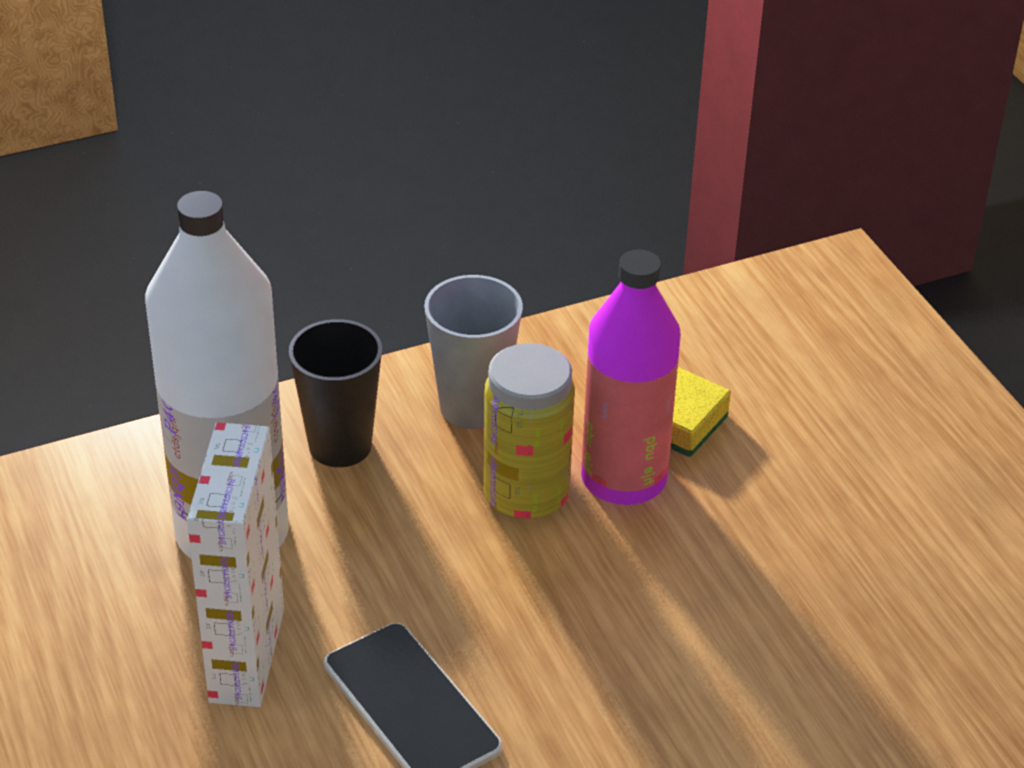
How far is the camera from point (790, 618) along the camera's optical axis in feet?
5.187

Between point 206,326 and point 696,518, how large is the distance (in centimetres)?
43.3

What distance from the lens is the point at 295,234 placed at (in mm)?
3438

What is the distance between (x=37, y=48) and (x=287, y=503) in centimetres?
201.8

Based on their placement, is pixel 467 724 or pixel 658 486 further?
pixel 658 486

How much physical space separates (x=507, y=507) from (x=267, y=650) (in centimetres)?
23.2

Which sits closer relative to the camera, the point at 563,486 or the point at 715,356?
the point at 563,486

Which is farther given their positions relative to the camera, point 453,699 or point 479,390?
point 479,390

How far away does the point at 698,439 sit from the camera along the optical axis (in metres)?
1.706

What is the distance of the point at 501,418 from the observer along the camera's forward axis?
1.586 metres

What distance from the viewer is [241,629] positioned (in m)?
1.454

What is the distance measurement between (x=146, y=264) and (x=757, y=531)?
191.4 centimetres

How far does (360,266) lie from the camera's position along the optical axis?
3.380 meters

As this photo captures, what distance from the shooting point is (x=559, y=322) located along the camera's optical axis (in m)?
1.832

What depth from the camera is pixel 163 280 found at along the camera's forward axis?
57.46 inches

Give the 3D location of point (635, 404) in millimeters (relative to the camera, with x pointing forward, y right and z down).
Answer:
(1596, 93, 15)

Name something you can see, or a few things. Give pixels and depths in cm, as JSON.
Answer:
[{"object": "cup", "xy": [341, 399], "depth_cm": 163.3}, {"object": "phone", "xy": [411, 701], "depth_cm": 150.5}]

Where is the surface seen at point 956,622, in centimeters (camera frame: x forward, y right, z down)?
(158.1, 33.1, 17.8)
